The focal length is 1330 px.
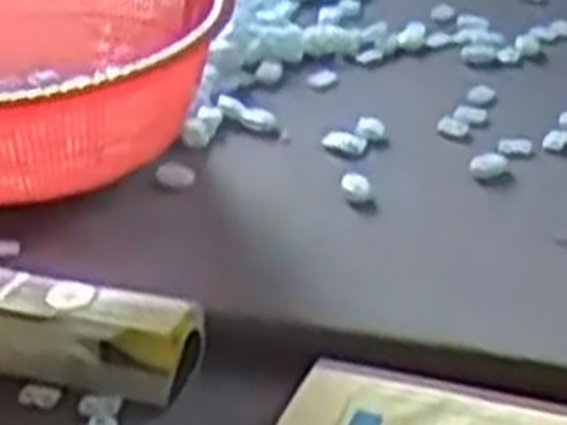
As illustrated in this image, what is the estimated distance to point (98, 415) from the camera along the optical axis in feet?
2.019

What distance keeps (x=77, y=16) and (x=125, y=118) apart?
0.129 metres

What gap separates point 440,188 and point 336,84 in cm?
15.6

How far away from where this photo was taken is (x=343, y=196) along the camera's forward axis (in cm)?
73.5

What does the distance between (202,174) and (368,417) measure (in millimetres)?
230

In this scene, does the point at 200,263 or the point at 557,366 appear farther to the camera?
the point at 200,263

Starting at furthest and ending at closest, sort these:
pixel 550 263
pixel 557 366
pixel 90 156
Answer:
1. pixel 90 156
2. pixel 550 263
3. pixel 557 366

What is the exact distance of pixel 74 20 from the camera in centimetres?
84.6

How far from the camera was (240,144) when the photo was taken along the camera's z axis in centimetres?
80.6

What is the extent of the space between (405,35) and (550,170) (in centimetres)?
20.5

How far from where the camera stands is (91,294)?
2.083 ft

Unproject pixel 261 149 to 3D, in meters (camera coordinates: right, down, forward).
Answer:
(-0.013, -0.038, 0.800)

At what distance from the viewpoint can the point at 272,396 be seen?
0.614 meters

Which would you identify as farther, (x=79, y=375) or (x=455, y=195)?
(x=455, y=195)

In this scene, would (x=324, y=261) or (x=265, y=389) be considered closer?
(x=265, y=389)

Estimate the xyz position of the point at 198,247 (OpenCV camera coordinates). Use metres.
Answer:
(-0.045, 0.018, 0.709)

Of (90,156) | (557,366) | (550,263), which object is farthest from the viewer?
(90,156)

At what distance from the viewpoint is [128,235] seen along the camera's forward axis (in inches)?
28.44

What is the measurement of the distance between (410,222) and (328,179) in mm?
75

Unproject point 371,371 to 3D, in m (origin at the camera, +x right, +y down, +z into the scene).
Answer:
(0.040, 0.073, 0.607)

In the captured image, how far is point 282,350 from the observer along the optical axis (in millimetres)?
634

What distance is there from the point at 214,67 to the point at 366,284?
255 millimetres

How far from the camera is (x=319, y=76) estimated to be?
871 millimetres
